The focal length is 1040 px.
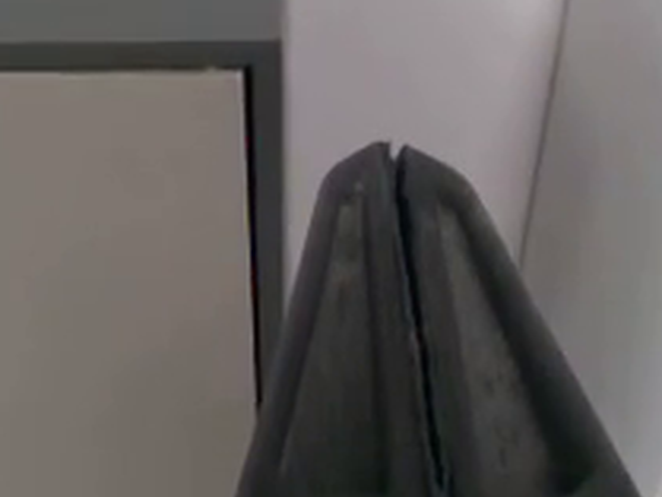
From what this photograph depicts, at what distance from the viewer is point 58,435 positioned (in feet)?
1.48

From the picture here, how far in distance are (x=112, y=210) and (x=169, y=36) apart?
69 mm

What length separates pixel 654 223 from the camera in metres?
0.48

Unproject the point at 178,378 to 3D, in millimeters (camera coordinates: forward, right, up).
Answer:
(427, -62, -52)

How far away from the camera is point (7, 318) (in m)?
0.41

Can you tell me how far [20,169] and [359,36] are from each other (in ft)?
1.09

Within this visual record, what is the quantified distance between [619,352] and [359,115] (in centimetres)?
23.8

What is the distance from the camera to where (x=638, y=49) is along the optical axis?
1.639 feet

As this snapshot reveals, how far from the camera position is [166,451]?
461mm

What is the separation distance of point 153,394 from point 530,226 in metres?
0.37

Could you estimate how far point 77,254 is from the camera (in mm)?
382

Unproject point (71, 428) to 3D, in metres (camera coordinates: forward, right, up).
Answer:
(0.451, -0.111, -0.077)

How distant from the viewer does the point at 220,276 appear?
38.9cm

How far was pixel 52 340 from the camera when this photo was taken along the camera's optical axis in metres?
0.41

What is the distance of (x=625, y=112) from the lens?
1.700 ft

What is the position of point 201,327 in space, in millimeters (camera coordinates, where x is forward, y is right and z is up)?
(408, -50, -30)
